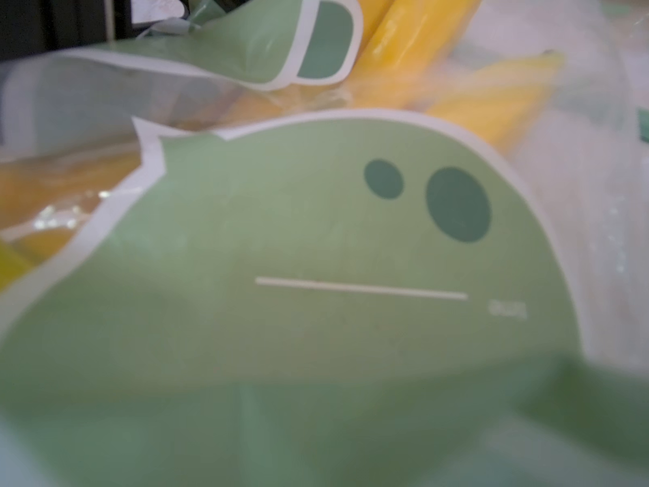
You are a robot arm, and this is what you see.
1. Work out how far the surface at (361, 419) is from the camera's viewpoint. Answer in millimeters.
72 mm
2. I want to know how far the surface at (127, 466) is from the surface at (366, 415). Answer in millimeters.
54 mm
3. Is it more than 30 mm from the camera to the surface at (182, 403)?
yes
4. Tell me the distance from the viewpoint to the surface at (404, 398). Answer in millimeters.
77 mm
